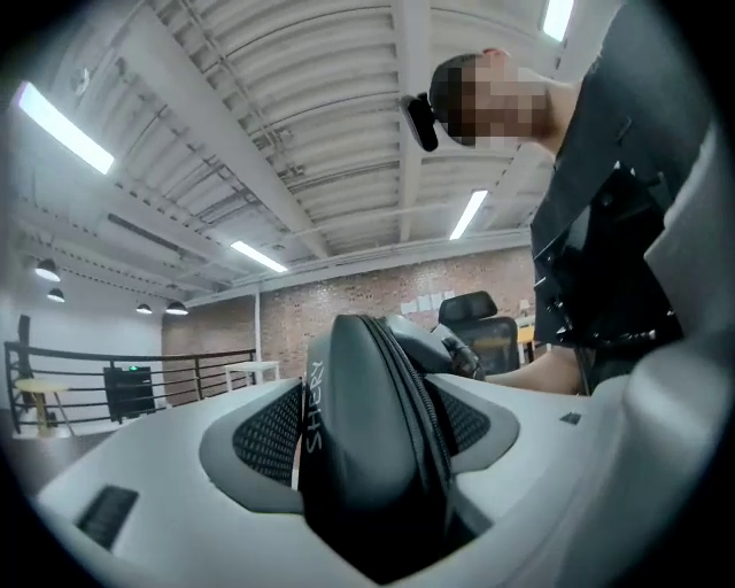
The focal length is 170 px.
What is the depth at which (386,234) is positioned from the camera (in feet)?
11.71

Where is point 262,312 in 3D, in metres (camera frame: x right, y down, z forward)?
(-2.444, 0.606, 3.871)

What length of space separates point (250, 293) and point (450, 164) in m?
4.87

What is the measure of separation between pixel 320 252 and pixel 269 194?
5.170 feet

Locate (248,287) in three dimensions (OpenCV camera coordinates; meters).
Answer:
(-2.936, -0.013, 4.005)

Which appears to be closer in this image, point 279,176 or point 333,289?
point 279,176

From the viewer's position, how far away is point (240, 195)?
1858mm

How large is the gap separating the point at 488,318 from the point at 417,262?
2.89 metres

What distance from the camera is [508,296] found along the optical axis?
10.480ft

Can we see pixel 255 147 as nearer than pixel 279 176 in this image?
Yes

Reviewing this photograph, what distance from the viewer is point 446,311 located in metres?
1.03

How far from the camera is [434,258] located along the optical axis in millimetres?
3619

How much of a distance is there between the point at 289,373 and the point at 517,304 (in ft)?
17.44

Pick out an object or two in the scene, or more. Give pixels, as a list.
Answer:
- case [369,459]

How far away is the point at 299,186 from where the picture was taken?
2.01 meters

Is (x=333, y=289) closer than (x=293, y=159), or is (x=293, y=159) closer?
(x=293, y=159)

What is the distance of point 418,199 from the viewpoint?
2.57 metres

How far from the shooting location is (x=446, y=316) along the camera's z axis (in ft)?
3.36
